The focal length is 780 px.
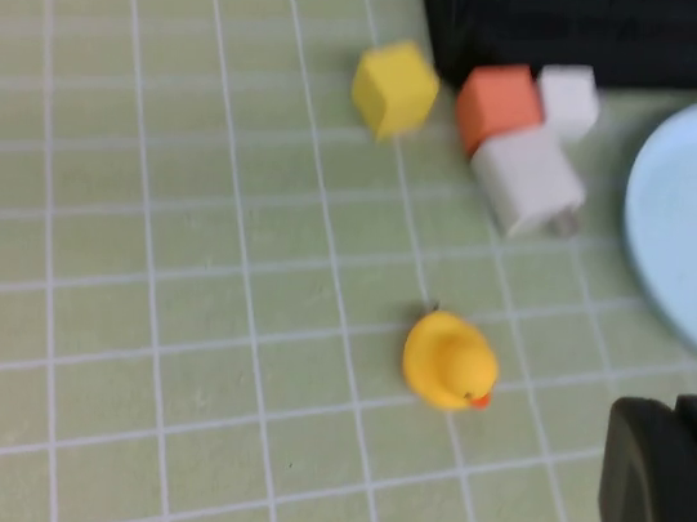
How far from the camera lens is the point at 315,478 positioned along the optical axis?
1.232ft

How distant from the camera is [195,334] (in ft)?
1.292

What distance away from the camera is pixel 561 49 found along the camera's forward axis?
0.468 metres

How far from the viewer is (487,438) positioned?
0.398 meters

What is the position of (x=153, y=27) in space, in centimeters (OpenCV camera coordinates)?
(-11.5, -13.9, 46.7)

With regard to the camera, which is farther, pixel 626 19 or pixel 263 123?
pixel 626 19

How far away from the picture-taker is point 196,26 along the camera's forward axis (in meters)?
0.473

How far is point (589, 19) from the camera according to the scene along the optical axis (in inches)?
19.67

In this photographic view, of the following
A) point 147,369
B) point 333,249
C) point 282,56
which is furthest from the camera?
point 282,56

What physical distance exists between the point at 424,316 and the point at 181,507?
0.509 ft

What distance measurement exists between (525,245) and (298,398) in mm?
160

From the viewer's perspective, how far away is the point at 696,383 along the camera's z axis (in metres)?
0.431

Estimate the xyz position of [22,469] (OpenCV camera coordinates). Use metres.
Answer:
(-0.146, 0.094, 0.356)

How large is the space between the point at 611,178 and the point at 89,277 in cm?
30.9

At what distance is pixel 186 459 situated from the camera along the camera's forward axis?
14.54 inches

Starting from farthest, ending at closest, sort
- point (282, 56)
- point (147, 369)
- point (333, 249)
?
point (282, 56), point (333, 249), point (147, 369)

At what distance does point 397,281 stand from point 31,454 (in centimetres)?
19.8

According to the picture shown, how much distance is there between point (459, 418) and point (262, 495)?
107 millimetres

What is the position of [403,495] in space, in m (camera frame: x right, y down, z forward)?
(0.027, 0.114, 0.379)

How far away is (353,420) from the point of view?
390 millimetres

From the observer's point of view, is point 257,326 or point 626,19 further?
point 626,19

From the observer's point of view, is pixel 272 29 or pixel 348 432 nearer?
pixel 348 432

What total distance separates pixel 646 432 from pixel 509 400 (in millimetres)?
319
